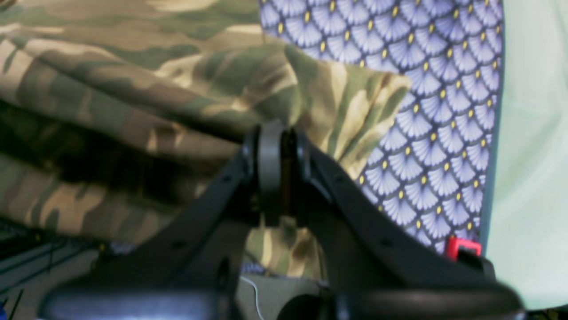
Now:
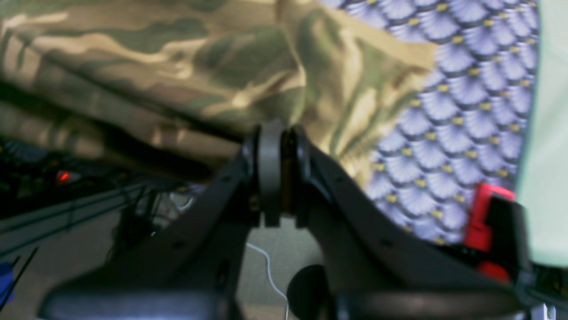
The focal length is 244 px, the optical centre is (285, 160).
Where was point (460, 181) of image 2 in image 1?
[428, 235]
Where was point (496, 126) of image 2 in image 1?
[459, 183]
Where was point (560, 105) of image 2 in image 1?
[516, 159]
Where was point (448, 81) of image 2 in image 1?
[412, 144]
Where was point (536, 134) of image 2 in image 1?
[496, 187]
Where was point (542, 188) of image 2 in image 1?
[505, 237]
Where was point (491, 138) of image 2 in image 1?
[454, 194]
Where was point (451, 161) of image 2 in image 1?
[418, 216]
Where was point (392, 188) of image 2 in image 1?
hidden
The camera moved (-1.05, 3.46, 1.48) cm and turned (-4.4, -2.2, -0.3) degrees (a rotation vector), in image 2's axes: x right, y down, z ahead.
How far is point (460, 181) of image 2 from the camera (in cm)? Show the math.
In image 1: (428, 235)
Lens distortion: small
With the camera's turn undone = (428, 235) rotated by (4.4, 2.2, 0.3) degrees = (437, 217)
Shift in y = 217 - 181 = 36 px
Pixels from centre = 217 - 160 = 57 px
Depth = (focal length * move down - pixels from centre * move ahead) / shift = (244 * 3.46 - 57 * 1.48) / 36 = (844.24 - 84.36) / 36 = 759.88 / 36 = 21.1 cm
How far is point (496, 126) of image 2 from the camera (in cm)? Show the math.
In image 1: (459, 183)
Lens distortion: small
With the camera's turn undone = (459, 183) rotated by (4.4, 2.2, 0.3) degrees = (473, 166)
Shift in y = 166 - 126 = 40 px
Pixels from centre = 166 - 160 = 6 px
Depth = (focal length * move down - pixels from centre * move ahead) / shift = (244 * 3.46 - 6 * 1.48) / 40 = (844.24 - 8.88) / 40 = 835.36 / 40 = 20.9 cm
